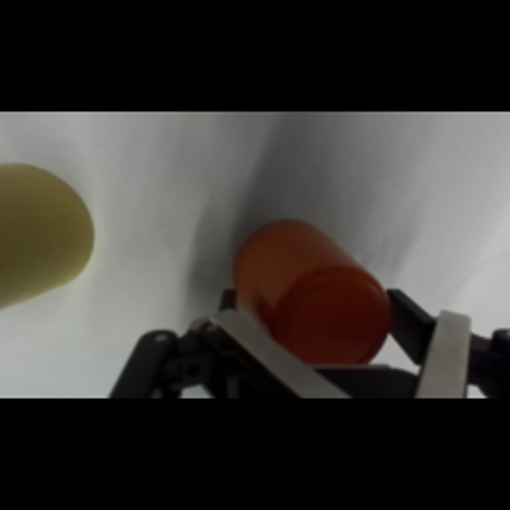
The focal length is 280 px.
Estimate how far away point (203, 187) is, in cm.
17.6
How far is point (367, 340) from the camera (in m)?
0.123
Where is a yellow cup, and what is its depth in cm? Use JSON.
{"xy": [46, 231], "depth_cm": 13.3}
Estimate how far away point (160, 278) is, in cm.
18.5
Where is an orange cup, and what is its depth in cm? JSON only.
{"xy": [313, 299], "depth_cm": 11.5}
